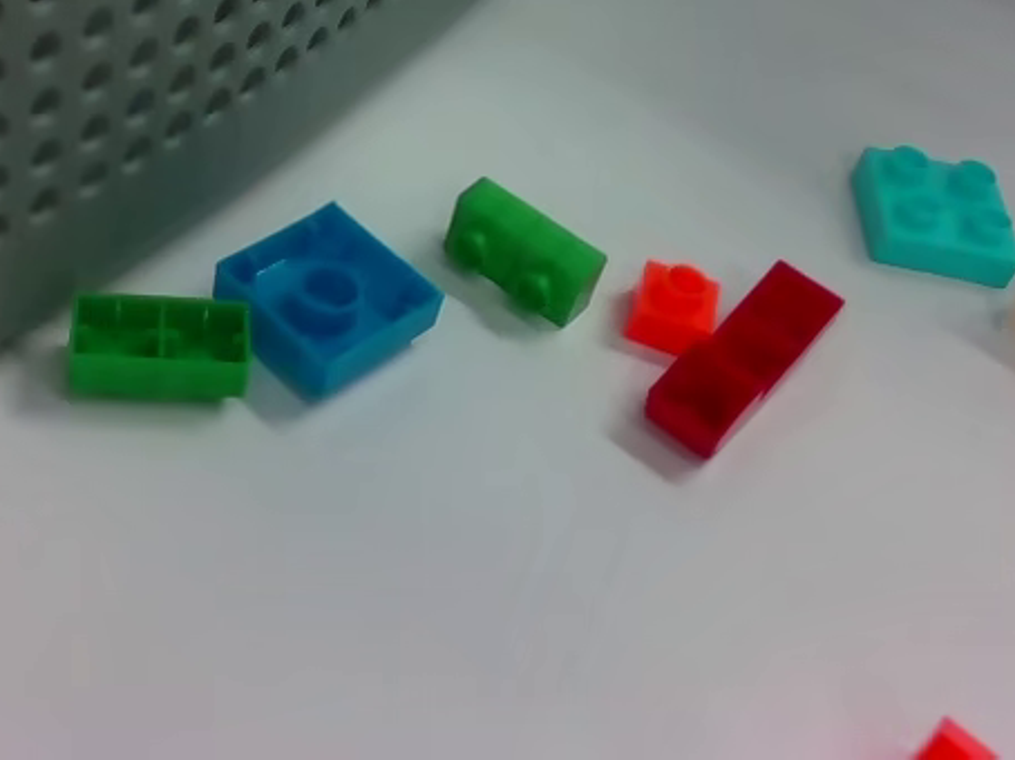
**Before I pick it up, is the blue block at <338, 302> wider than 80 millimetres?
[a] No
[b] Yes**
a

